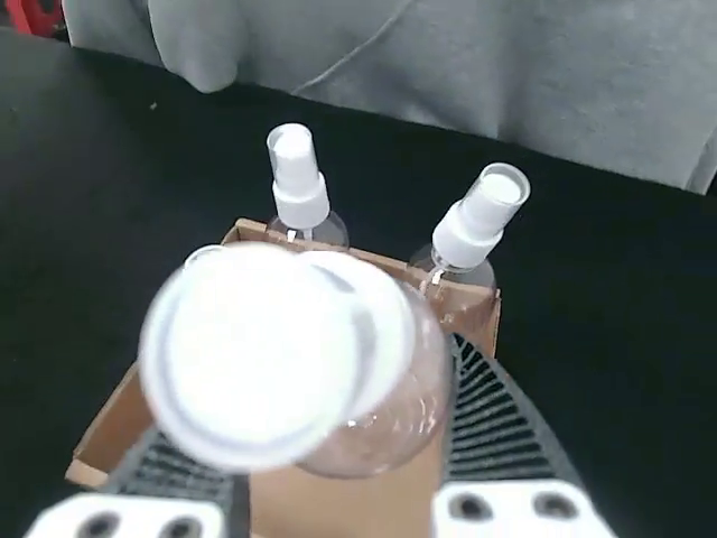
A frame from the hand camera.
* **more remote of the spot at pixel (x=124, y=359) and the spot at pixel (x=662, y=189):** the spot at pixel (x=662, y=189)
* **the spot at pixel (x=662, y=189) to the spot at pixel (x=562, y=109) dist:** 3.8 inches
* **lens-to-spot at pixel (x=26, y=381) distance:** 10.8 inches
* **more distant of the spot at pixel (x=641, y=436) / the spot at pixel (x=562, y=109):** the spot at pixel (x=562, y=109)
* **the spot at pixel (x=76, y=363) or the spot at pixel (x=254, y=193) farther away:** the spot at pixel (x=254, y=193)
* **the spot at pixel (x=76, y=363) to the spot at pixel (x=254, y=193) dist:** 6.1 inches
